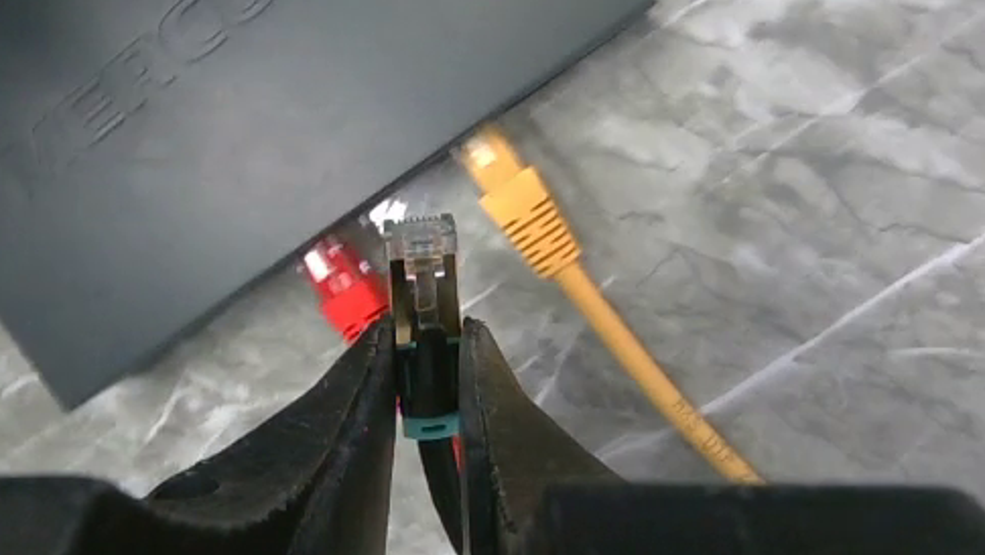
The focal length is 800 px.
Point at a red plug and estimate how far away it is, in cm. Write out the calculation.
Position in the image: (352, 291)
Edge pixels: (321, 305), (367, 262)
Apparent size = sqrt((367 - 321)^2 + (305 - 262)^2) = 63 px
Real size: about 1.4 cm
Depth = focal length * real size / apparent size = 800 * 1.4 / 63 = 17.8 cm
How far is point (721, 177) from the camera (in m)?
0.176
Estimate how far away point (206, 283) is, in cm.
17.3
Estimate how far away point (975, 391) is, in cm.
17.6
